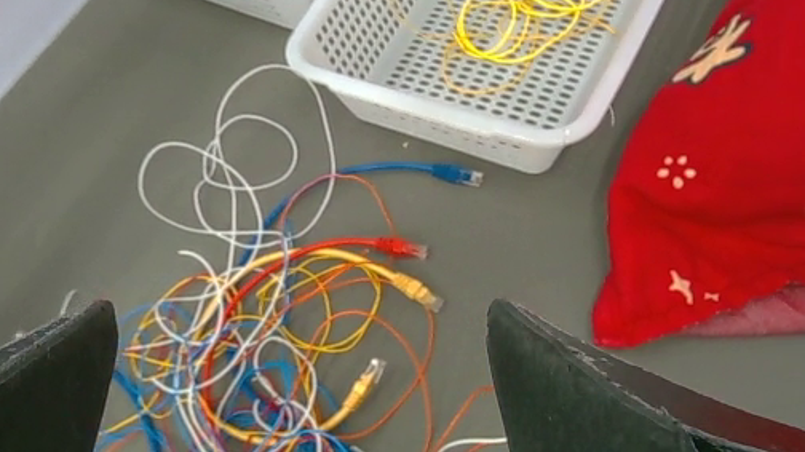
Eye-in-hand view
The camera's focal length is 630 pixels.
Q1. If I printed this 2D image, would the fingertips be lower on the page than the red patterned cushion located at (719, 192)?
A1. Yep.

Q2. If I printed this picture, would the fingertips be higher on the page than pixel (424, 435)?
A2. Yep.

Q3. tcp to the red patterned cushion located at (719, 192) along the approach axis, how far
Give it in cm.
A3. 21.2 cm forward.

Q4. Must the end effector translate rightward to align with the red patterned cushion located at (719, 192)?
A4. Yep.

